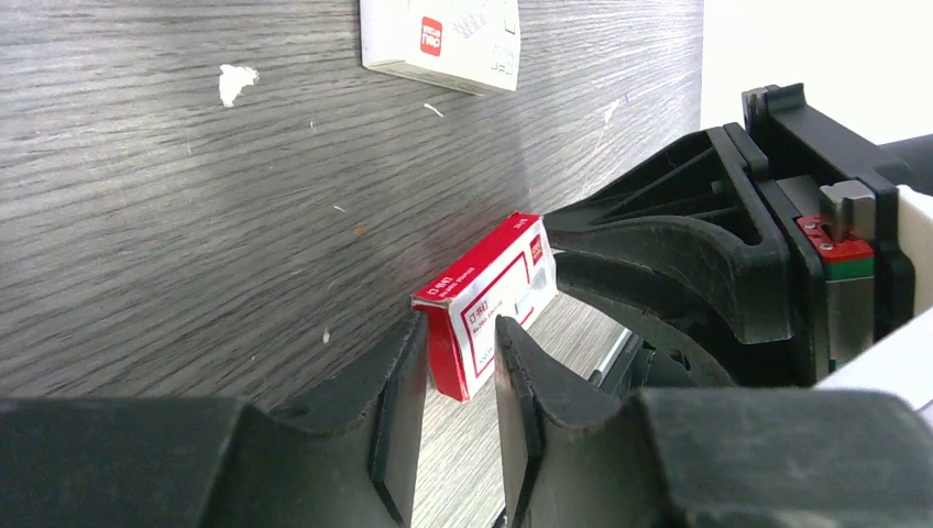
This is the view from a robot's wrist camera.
the small white box near (445, 43) distance (gripper tips):
0.08 m
required lateral move for the red-and-white box near (500, 281):
right
forward reach from the jaw tips to the red-and-white box near (500, 281):
0.02 m
